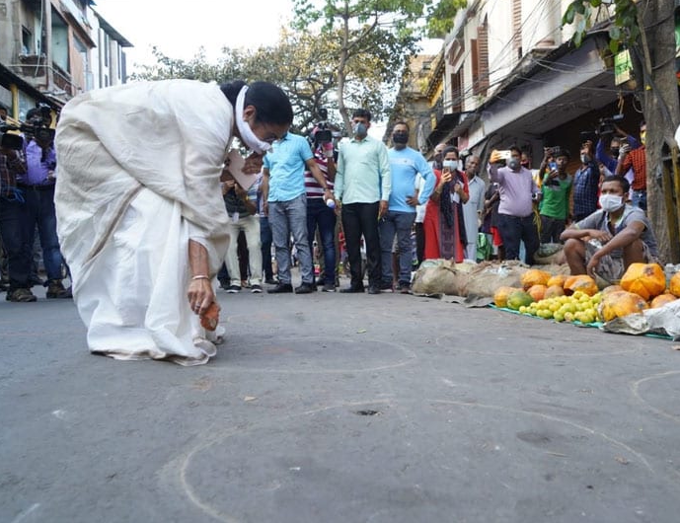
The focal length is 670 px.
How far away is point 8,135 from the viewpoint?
6400 mm

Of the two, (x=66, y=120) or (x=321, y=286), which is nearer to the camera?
(x=66, y=120)

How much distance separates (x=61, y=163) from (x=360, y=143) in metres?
4.55

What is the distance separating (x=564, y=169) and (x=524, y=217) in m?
1.72

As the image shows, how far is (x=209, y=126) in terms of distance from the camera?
2.97m

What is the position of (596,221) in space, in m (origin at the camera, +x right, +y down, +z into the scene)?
(2.23, -0.35, 5.81)

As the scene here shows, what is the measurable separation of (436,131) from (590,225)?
56.2ft

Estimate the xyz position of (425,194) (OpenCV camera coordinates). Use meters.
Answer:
(0.98, -0.76, 7.62)

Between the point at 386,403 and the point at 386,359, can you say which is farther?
the point at 386,359

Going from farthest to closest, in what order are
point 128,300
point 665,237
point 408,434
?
point 665,237 → point 128,300 → point 408,434

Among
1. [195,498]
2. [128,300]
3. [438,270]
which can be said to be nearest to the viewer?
[195,498]

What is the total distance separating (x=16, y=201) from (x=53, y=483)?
19.2ft

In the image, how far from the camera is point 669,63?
612 centimetres

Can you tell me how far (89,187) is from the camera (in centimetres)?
307

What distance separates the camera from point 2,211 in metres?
6.68

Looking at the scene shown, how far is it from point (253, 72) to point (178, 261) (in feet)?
68.0

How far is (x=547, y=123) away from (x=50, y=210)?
477 inches

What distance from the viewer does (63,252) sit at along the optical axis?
3149 mm

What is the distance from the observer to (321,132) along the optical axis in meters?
7.72

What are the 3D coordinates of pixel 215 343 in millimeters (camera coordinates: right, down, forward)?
(-648, 430, 3483)

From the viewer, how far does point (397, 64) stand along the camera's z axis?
22.2 meters

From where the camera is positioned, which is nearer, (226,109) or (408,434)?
(408,434)

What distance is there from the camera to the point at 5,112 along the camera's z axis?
7873 mm
